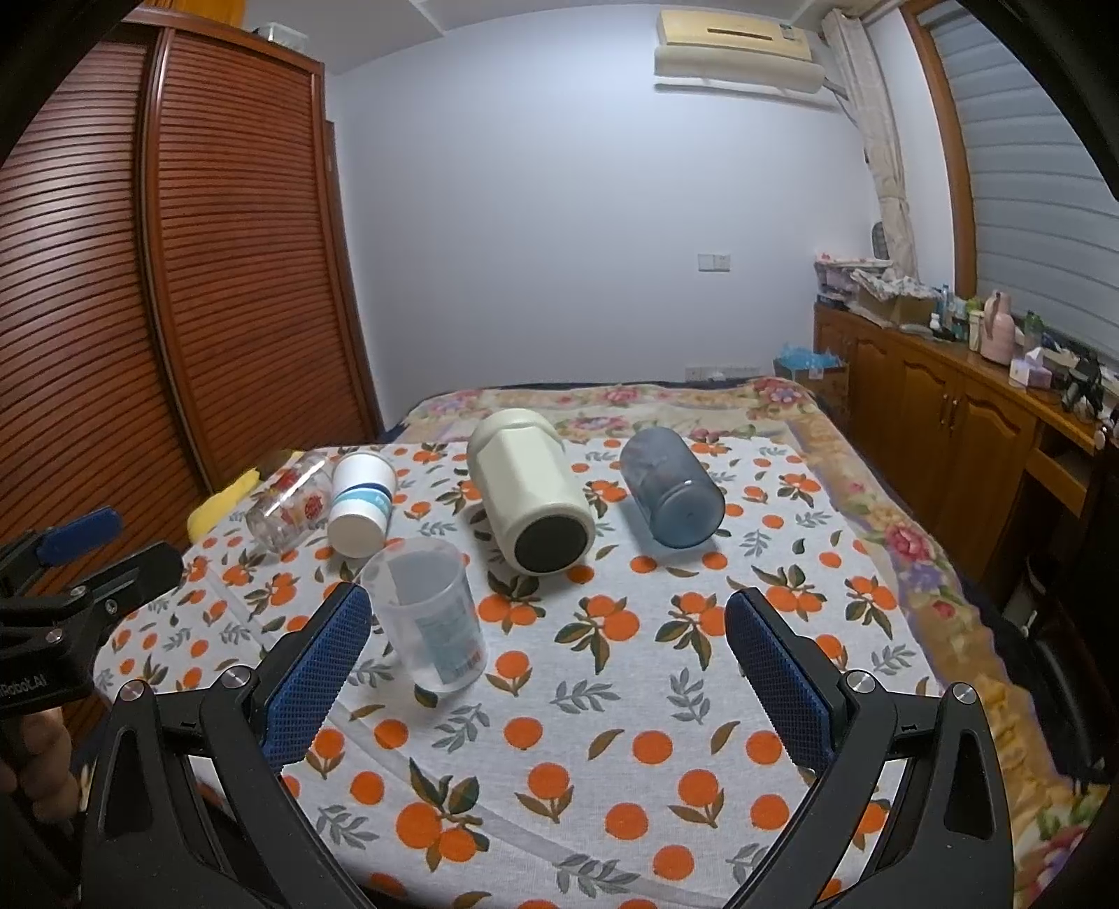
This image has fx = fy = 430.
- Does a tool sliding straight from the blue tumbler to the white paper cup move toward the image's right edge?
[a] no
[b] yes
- [a]
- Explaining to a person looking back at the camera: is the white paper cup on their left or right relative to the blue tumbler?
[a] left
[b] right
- [b]
